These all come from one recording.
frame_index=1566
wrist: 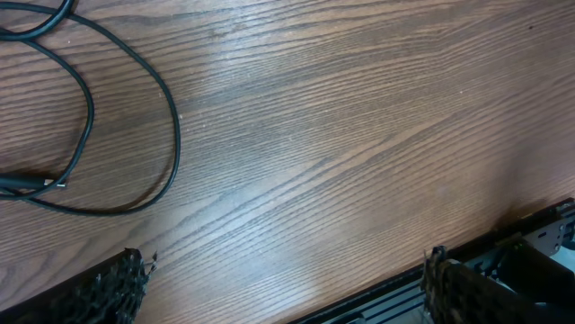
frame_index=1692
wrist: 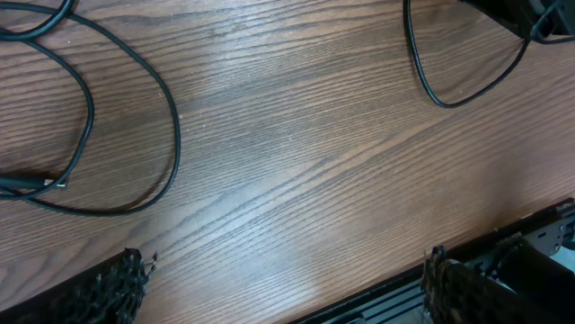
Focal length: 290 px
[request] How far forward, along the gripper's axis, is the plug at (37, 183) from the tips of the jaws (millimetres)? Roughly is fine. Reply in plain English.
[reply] Looks like 115 mm.
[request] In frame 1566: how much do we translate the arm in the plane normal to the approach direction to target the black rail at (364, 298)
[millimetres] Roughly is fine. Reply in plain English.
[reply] 99 mm to the right and 255 mm down.
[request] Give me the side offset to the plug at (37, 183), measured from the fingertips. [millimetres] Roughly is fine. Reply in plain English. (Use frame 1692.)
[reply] Looks like 187 mm to the left.
